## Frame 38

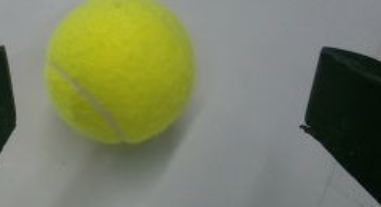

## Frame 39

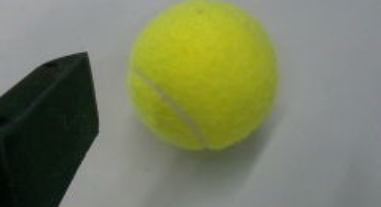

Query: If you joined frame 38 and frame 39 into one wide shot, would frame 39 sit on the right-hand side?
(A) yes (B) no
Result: (B) no
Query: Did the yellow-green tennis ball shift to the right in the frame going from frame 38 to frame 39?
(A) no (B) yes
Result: (B) yes
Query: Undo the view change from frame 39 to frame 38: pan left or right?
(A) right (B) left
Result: (B) left
